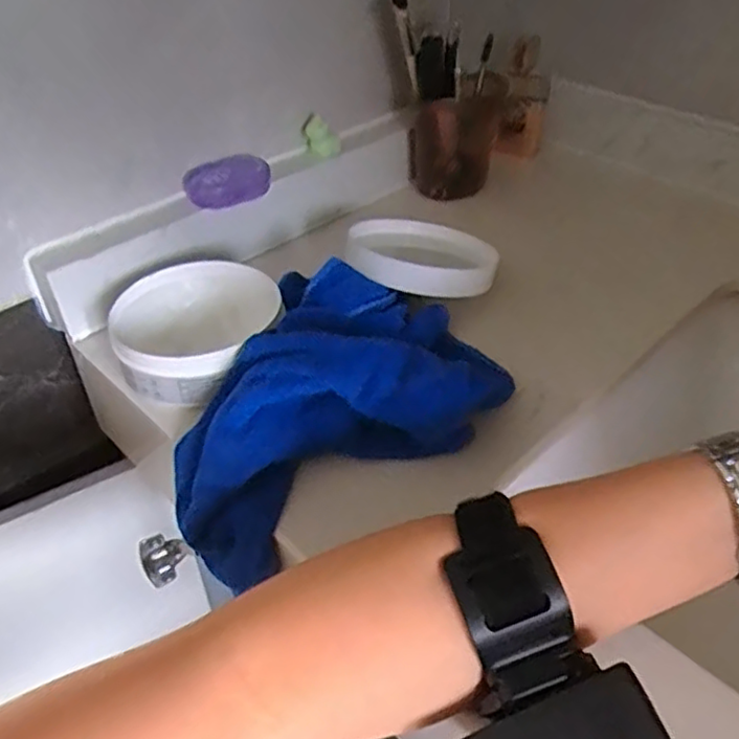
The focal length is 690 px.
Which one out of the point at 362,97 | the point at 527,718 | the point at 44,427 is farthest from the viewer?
the point at 362,97

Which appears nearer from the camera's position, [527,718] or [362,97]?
[527,718]

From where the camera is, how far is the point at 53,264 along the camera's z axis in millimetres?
421

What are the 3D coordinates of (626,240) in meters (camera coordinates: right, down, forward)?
(0.212, -0.107, 0.568)

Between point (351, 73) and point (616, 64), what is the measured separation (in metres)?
0.237

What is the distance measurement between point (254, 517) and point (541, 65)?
0.491 m

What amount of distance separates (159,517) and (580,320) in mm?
357

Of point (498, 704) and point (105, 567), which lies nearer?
point (498, 704)

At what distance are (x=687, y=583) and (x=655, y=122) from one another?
1.547 ft

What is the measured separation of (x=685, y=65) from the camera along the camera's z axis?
58.1 centimetres

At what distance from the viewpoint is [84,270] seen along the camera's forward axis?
43.6 centimetres

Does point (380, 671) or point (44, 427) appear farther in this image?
point (44, 427)

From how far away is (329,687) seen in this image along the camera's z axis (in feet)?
0.785

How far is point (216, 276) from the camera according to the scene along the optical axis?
18.00 inches

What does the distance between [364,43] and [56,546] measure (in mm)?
459

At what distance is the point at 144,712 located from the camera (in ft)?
0.703

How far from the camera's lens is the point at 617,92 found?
611mm

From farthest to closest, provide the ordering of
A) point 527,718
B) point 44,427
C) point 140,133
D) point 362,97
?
point 362,97 > point 44,427 > point 140,133 > point 527,718

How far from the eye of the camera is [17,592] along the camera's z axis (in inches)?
20.07

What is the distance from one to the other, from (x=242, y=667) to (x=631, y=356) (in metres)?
0.306

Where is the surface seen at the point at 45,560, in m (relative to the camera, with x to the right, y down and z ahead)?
(-0.240, 0.142, 0.511)

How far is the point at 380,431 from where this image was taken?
35.3 cm

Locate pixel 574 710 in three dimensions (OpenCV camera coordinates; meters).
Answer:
(0.069, 0.114, 0.232)
